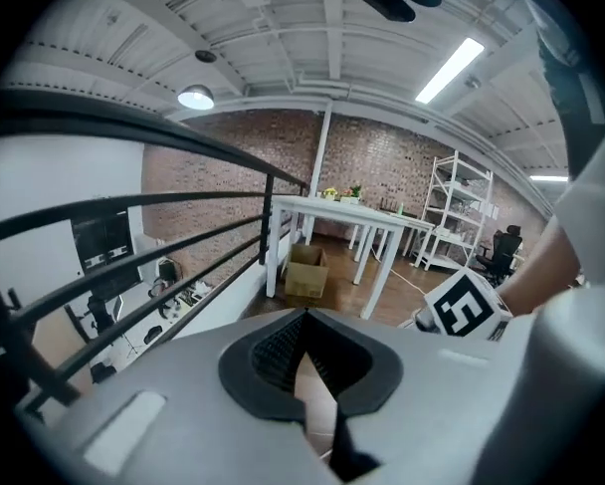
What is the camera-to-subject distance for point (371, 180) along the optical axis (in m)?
2.299

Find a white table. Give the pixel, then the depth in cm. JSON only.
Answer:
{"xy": [351, 214], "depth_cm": 79.2}

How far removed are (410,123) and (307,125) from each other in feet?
5.955

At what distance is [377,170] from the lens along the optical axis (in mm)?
2233

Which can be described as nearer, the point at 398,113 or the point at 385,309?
the point at 385,309

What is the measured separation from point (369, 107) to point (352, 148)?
33.41 inches

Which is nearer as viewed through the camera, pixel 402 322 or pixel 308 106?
pixel 402 322

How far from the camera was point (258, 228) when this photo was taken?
286.8 cm

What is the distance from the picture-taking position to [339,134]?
2158mm

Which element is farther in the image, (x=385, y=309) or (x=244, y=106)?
(x=244, y=106)

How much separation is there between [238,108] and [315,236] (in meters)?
2.986

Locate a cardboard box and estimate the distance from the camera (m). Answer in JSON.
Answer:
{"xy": [306, 271], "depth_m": 1.049}

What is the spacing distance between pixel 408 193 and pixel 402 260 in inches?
46.19

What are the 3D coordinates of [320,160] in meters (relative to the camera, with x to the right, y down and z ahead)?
(0.297, -1.320, 2.236)

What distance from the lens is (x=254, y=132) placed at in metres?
2.364

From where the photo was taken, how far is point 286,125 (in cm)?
224.8

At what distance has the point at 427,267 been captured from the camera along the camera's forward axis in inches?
78.97

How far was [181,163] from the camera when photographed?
2719mm

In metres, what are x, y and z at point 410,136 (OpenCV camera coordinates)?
(1.871, -1.826, 1.940)
